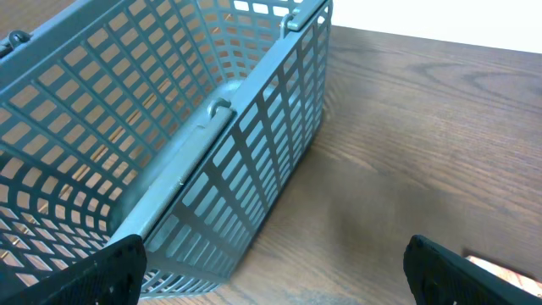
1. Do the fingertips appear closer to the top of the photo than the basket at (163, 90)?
no
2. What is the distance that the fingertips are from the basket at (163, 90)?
42.5 cm
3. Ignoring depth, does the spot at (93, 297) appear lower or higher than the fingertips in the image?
lower
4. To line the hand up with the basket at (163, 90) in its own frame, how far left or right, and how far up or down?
18.3 cm to the left, then 3.4 cm down
